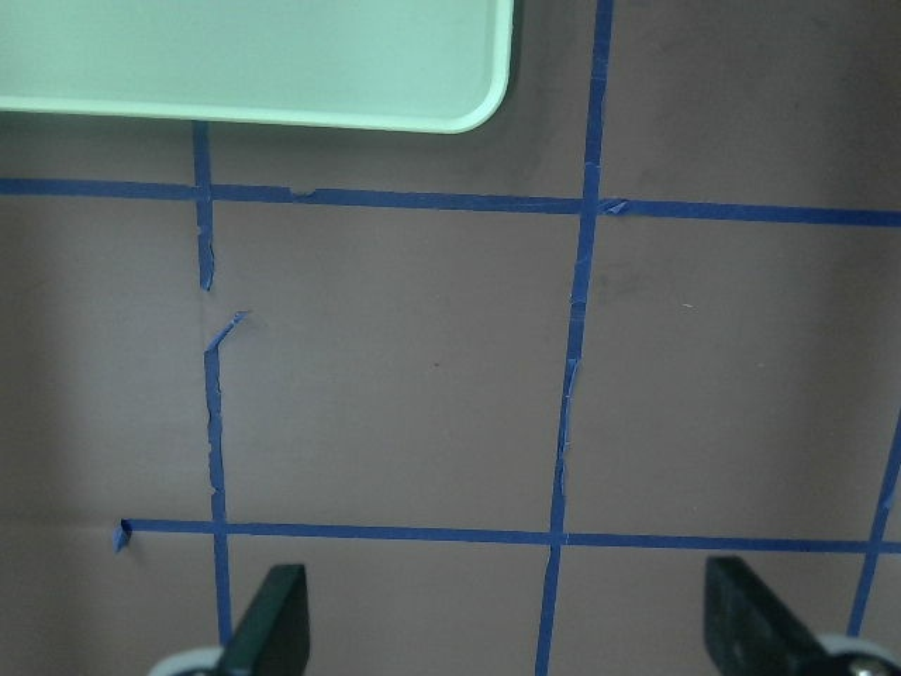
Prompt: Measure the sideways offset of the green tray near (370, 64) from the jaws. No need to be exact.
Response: The left-right offset of the green tray near (370, 64) with respect to the end effector is 6 cm left.

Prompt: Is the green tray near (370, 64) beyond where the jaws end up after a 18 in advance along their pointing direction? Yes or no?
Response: No

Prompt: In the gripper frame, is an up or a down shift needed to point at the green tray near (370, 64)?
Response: To aim directly at the green tray near (370, 64), the end effector must shift, in its own frame, up.

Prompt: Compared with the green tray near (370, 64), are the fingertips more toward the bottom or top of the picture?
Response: The fingertips are nearer the bottom of the picture than the green tray near (370, 64).

